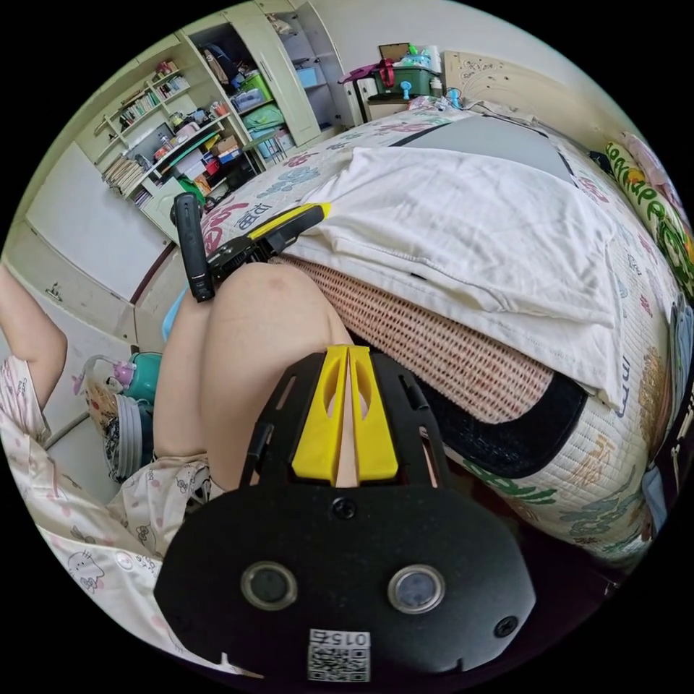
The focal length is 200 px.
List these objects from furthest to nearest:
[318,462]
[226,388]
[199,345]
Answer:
[199,345] → [226,388] → [318,462]

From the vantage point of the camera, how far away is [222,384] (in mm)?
165

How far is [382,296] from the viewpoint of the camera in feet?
0.78

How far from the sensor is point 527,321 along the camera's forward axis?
0.16 meters

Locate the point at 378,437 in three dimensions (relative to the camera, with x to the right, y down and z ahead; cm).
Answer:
(1.1, 2.9, 6.9)

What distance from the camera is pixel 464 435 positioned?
0.20 metres

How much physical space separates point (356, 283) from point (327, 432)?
22.1 cm

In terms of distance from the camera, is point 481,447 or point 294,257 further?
point 294,257

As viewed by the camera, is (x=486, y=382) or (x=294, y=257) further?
(x=294, y=257)

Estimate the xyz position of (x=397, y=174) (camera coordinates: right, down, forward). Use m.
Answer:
(0.090, -0.328, 0.277)

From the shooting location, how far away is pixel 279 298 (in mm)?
198

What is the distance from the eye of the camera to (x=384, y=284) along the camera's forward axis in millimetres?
226

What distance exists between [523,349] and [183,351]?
1.346 feet

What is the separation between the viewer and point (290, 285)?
21.4 cm

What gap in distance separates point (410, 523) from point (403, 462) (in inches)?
0.86

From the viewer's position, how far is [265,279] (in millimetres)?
203

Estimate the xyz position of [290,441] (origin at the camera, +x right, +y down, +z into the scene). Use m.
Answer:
(-0.021, 0.031, 0.068)

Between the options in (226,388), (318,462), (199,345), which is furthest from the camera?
(199,345)

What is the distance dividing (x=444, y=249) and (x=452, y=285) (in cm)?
6.2

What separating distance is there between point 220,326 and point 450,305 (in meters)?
0.23

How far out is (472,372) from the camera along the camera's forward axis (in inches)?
7.44

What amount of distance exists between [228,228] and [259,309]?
1.453 feet
